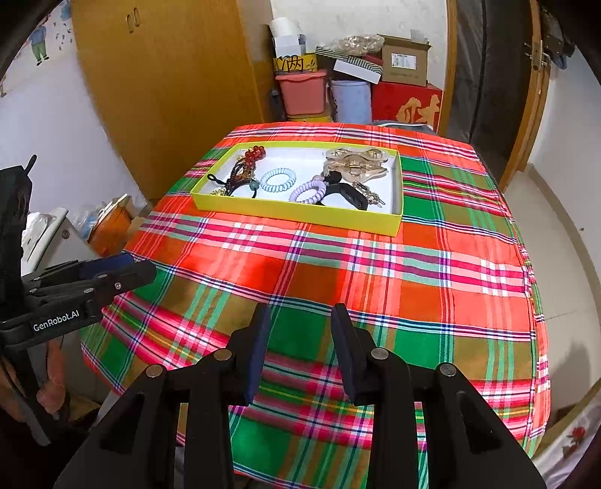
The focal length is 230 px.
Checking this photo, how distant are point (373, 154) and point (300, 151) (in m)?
0.12

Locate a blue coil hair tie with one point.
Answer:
(278, 179)

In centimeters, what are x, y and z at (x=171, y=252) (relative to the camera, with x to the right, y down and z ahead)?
(-17.0, 0.0, 27.3)

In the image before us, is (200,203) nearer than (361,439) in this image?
No

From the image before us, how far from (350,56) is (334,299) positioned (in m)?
1.06

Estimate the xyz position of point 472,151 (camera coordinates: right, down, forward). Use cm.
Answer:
(36.2, -21.1, 34.7)

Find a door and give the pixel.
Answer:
[488,83]

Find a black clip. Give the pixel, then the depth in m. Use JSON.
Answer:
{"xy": [344, 194], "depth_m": 0.284}

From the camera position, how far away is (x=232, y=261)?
9.92 inches

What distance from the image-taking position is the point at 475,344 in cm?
15.6

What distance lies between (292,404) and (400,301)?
0.437 ft

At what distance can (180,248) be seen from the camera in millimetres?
276

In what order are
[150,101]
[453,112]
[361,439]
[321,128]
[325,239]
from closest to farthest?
[361,439] → [325,239] → [321,128] → [150,101] → [453,112]

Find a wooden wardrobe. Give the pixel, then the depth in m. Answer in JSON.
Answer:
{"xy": [169, 87], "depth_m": 0.607}

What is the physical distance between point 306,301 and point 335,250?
0.215 feet

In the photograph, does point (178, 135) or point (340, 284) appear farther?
point (178, 135)

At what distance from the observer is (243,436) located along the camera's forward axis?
14.0 centimetres

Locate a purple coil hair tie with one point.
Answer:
[308,191]

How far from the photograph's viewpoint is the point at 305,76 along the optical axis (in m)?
0.78

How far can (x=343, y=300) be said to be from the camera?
208 millimetres

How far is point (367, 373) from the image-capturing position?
7.1 centimetres

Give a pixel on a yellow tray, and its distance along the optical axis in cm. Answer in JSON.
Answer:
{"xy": [297, 211], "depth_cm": 26.0}

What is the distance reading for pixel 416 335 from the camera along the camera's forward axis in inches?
6.95
